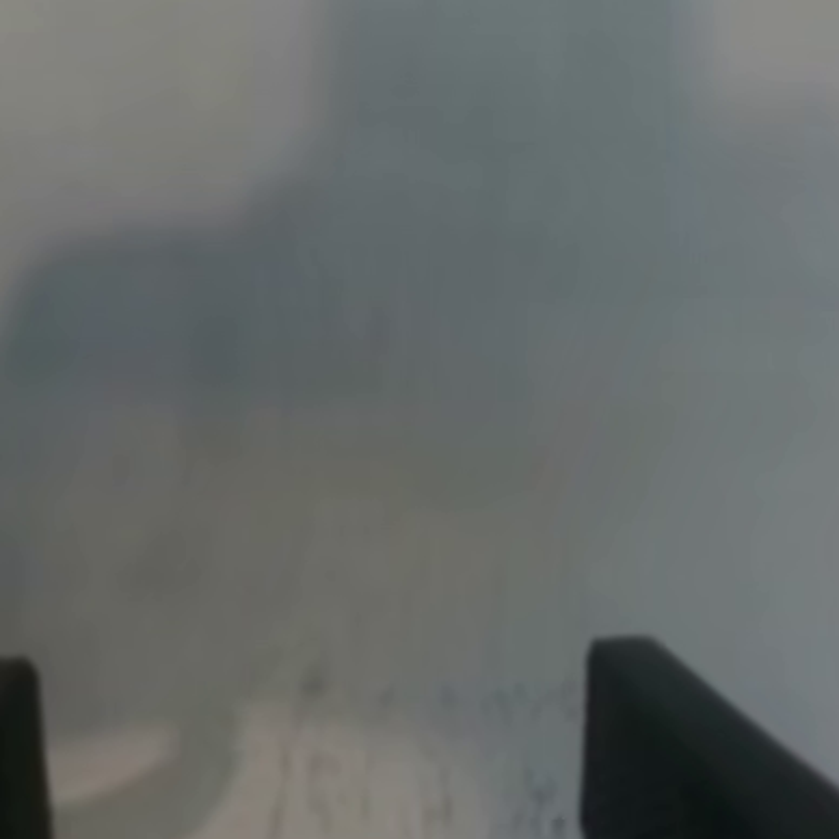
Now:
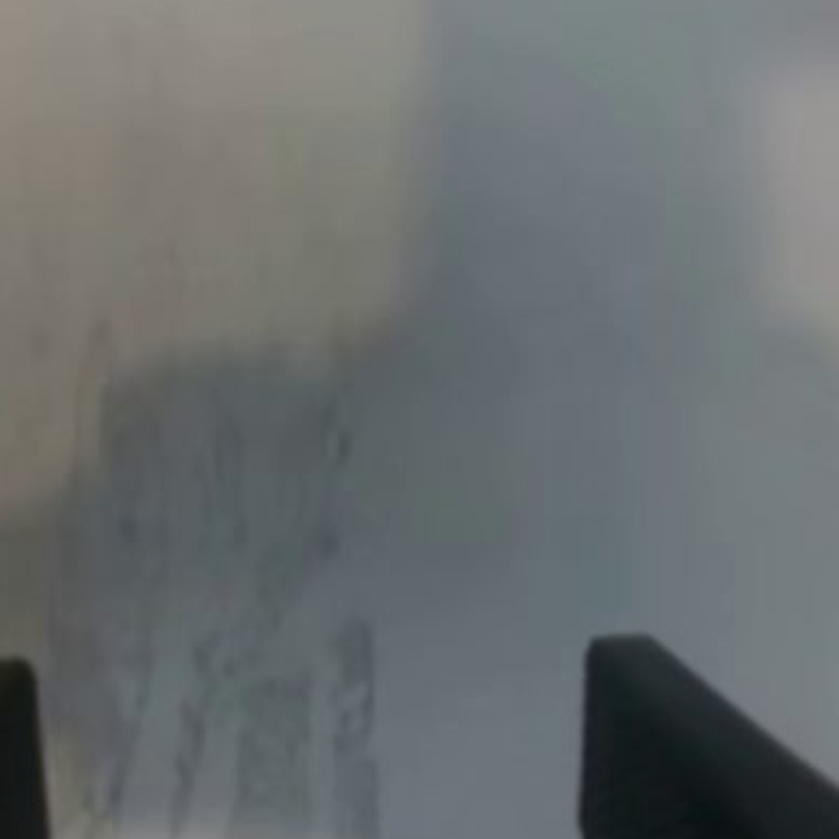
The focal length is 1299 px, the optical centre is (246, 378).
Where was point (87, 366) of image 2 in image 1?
[305, 714]
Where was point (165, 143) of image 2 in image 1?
[415, 461]
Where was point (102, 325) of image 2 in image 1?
[326, 668]
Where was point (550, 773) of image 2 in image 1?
out of view
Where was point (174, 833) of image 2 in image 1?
out of view
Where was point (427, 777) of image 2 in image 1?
out of view
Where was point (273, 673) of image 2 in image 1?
out of view
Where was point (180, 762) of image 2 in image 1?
out of view
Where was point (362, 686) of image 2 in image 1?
out of view
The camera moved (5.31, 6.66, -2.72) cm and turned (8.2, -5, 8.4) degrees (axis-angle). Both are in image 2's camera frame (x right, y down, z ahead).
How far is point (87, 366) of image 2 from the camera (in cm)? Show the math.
Same point in image 1: (305, 714)
Lens distortion: small
Corrected for the turn = (305, 714) rotated by (-8.2, 5, -8.4) degrees = (491, 903)
Parallax in y = 903 - 366 = 537 px
Pixels from centre = 903 - 378 = 525 px
Depth = (focal length × move down - pixels from centre × move ahead) / parallax = (1299 × 6.66 - 525 × (-2.72)) / 537 = (8651.34 - (-1428)) / 537 = 10079.34 / 537 = 18.8 cm
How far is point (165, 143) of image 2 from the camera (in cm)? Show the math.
Same point in image 1: (415, 461)
Lens distortion: small
Corrected for the turn = (415, 461) rotated by (-8.2, 5, -8.4) degrees = (561, 618)
Parallax in y = 618 - 143 = 475 px
Pixels from centre = 618 - 378 = 240 px
Depth = (focal length × move down - pixels from centre × move ahead) / parallax = (1299 × 6.66 - 240 × (-2.72)) / 475 = (8651.34 - (-652.8)) / 475 = 9304.14 / 475 = 19.6 cm
